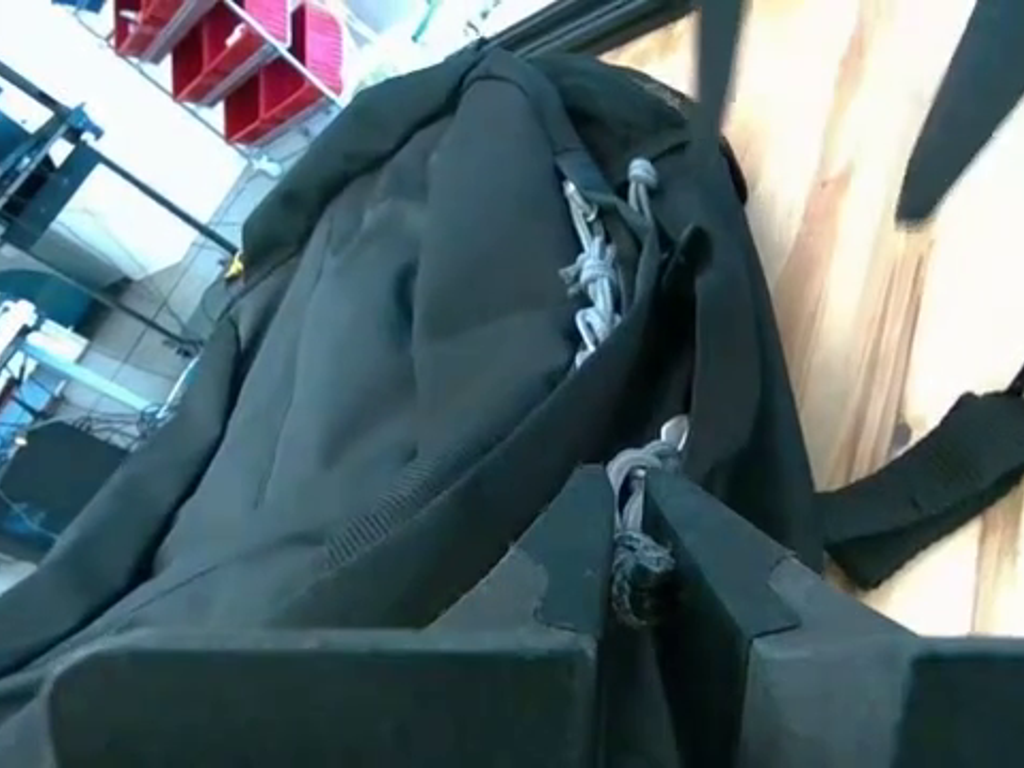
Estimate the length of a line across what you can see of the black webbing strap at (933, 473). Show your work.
True size ≈ 2.4 cm
Endpoints: (915, 447), (968, 522)
Size in the image = √((968 - 915)² + (522 - 447)²) = 92 px
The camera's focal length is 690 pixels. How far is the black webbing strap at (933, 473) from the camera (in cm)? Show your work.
Depth = focal length × true size / size in the image = 690 × 2.4 / 92 = 18.0 cm
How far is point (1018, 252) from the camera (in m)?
0.215
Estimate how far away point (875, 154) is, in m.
0.276
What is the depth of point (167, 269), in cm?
368.3
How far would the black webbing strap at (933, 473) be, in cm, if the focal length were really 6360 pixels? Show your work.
Depth = focal length × true size / size in the image = 6360 × 2.4 / 92 = 165.9 cm
